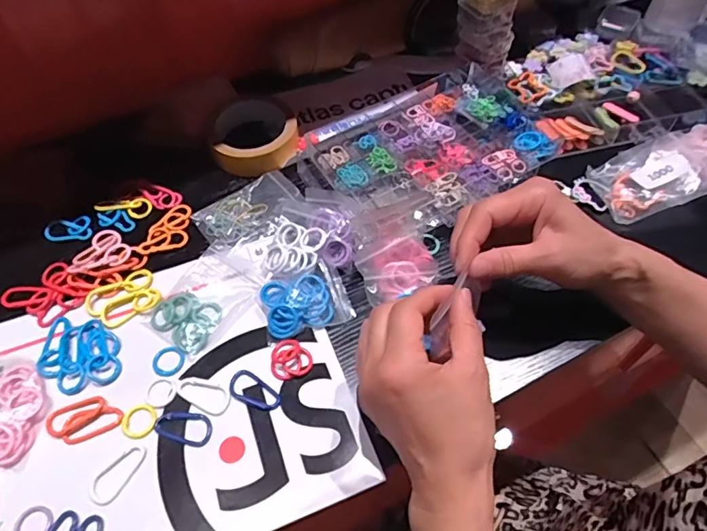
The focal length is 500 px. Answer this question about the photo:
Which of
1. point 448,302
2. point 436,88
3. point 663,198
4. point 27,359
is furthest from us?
point 436,88

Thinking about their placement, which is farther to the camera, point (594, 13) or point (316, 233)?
point (594, 13)

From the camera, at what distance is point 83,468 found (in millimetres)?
365

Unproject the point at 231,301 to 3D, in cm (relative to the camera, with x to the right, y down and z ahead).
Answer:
(-10.7, 3.2, 43.8)

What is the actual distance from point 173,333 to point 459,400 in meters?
0.25

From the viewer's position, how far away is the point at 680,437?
3.561ft

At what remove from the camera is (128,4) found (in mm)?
497

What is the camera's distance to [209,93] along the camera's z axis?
58.5cm

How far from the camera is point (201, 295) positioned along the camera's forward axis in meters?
0.45

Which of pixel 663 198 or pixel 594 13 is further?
pixel 594 13

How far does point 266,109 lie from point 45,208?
24.4 centimetres

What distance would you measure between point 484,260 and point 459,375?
0.306 feet

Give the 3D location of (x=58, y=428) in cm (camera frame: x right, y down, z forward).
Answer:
(-22.5, 12.4, 38.2)

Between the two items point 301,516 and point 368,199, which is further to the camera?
point 368,199

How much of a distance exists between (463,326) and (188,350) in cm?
23.0

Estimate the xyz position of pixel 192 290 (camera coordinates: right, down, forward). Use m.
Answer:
(-0.144, 0.023, 0.449)

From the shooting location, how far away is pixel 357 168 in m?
0.48

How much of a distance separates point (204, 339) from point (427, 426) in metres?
0.22

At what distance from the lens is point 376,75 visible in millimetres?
609

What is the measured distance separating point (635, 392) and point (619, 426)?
0.285ft

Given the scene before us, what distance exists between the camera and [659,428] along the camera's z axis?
3.613ft

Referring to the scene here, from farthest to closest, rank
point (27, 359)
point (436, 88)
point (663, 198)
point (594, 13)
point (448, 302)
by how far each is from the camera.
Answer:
point (594, 13), point (436, 88), point (663, 198), point (27, 359), point (448, 302)

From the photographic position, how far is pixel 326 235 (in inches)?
17.65
